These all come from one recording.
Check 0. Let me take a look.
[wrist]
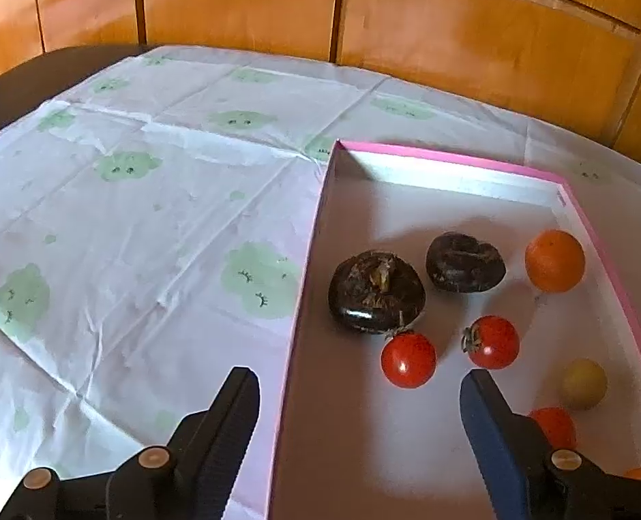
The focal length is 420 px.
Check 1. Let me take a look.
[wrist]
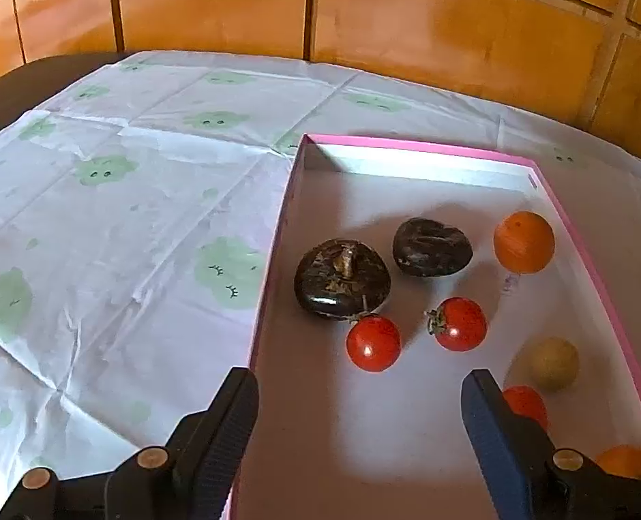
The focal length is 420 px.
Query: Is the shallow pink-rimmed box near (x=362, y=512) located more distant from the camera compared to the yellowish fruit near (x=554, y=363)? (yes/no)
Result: no
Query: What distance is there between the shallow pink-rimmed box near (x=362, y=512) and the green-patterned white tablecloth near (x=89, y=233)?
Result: 0.249 meters
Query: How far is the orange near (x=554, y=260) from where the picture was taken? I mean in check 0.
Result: 0.217 meters
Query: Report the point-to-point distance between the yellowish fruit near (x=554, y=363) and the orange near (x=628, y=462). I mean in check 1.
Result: 0.064 meters
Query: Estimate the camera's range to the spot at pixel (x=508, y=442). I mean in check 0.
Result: 0.078 meters
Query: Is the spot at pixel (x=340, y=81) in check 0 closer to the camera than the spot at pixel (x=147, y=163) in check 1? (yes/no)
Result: no
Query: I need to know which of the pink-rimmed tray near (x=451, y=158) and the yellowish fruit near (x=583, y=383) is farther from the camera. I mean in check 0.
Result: the pink-rimmed tray
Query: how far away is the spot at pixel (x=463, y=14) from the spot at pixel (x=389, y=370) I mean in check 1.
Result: 0.432 meters
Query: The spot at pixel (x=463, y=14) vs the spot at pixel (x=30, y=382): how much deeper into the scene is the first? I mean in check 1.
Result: 0.236 meters
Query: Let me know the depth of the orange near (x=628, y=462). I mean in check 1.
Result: 0.124 meters
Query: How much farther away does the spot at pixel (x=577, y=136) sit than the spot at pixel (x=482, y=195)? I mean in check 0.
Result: 0.117 meters
